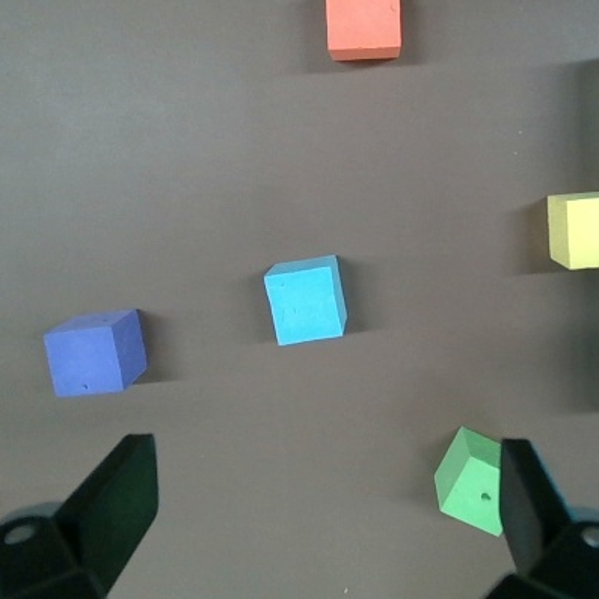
Question: If a tool must reach the green block @ (466, 477) from the side not facing the yellow block @ (595, 225), is that right or left, from the camera's view?
Answer: Left

Question: Does hugging the left side of the frame give less or more clearance from the yellow block @ (595, 225) than hugging the right side?
Answer: More

Question: With zero at the image's left edge, would a horizontal ruler reading at the green block @ (466, 477) exceed one at the purple block @ (94, 350)?
Answer: Yes

